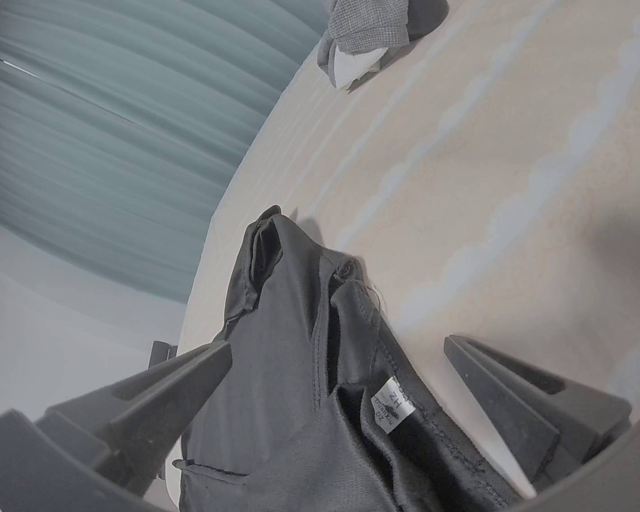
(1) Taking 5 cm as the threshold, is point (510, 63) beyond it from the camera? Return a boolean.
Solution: True
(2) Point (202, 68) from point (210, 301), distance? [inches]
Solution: Approx. 50.1 in.
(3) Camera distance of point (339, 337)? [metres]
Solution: Approx. 0.141 m.
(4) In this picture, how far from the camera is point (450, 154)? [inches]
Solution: Approx. 4.6 in.
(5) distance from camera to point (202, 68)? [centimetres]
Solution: Approx. 97.5 cm.
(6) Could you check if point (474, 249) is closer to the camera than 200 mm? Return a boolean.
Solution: True
